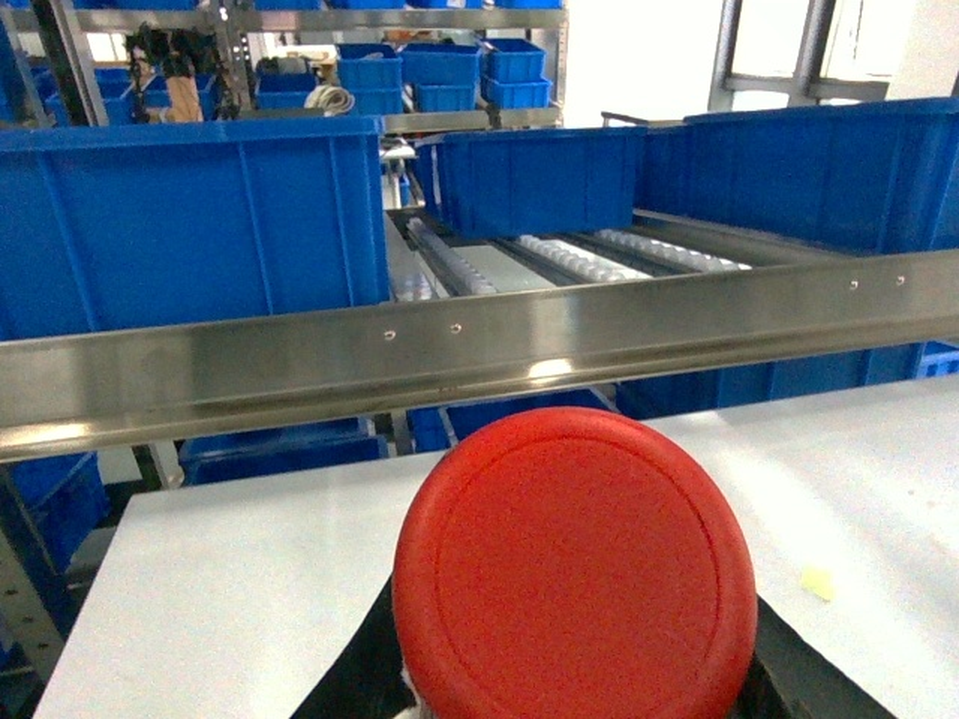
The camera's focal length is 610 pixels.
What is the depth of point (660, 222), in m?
0.97
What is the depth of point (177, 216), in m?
0.46
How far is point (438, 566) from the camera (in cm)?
6.5
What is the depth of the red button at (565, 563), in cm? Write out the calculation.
True size ≈ 3.9 cm
Edge pixels: (394, 563), (751, 563)
Size in the image = 751 - 394 = 357 px
Depth = focal length × true size / size in the image = 610 × 3.9 / 357 = 6.7 cm
